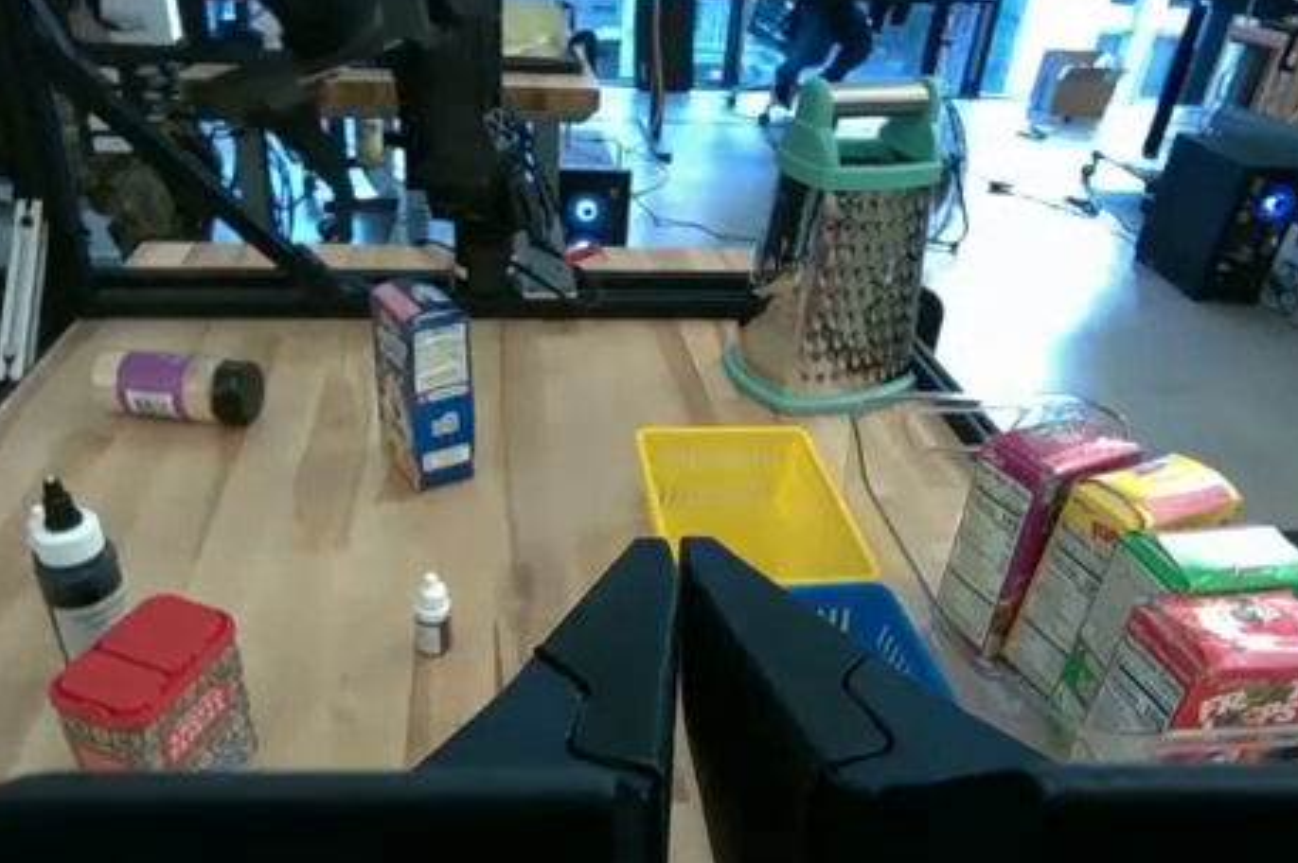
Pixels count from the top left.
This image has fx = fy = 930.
Which direction, right or left, gets the red carton @ (151, 705) over to the box @ (418, 322)?
right
The red carton @ (151, 705) doesn't move, so does the box @ (418, 322) have to travel farther from the camera or closer to the camera to get to it?
closer
Vertical direction only, in the image: which way is the red carton @ (151, 705) from the box @ (418, 322), up or down?
down
